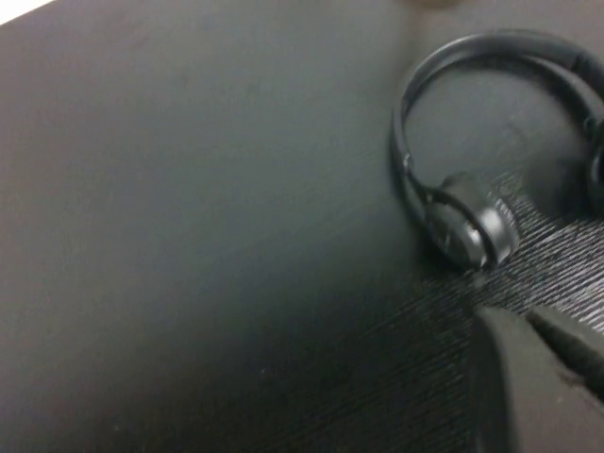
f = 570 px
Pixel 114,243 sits 45.7 cm from the camera.
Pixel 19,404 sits 41.7 cm from the camera.
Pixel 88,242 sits 46.2 cm from the camera.
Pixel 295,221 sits 42.2 cm from the camera.
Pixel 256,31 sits 51.4 cm from the camera.
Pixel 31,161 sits 50.1 cm from the camera.
